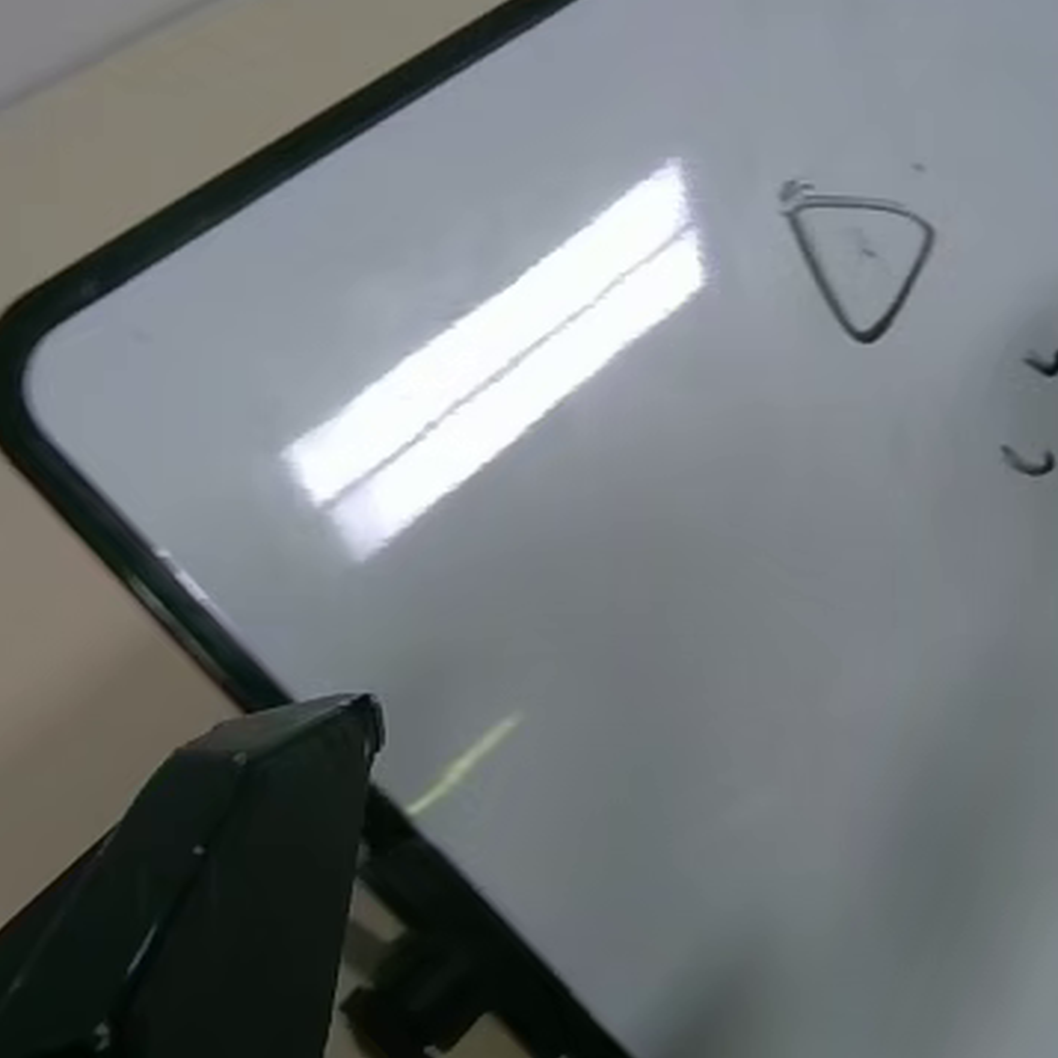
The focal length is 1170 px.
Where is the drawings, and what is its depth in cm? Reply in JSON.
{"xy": [857, 259], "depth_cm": 15.8}
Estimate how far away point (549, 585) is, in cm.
13.3
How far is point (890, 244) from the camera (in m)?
0.16
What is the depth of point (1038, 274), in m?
0.17
